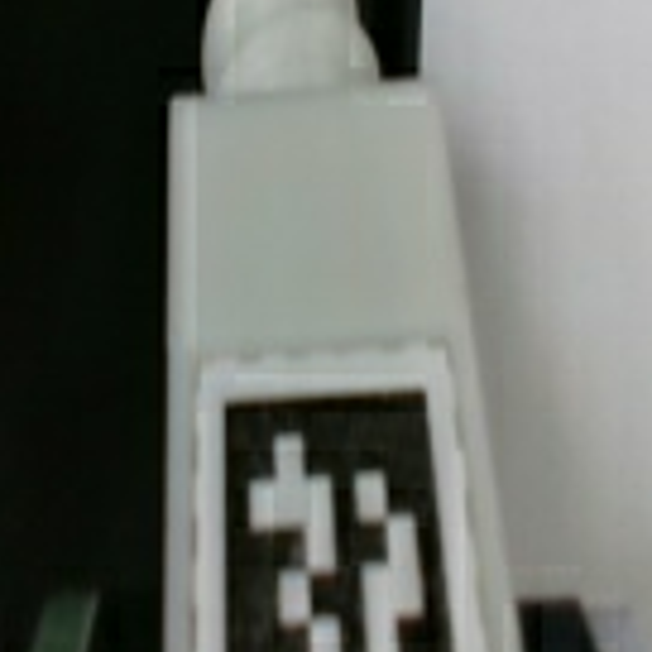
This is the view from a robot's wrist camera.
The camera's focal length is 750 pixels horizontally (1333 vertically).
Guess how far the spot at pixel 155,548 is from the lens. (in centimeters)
About 9.8 cm from the camera.

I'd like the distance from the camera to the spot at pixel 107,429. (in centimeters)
Approximately 10.3 cm.

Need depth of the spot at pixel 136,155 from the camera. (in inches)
I'd say 4.6 in.

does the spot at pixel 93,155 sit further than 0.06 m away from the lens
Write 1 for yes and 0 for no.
1

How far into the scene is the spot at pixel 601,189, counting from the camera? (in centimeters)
I'd estimate 12.4 cm.

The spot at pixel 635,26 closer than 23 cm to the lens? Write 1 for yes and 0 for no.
1

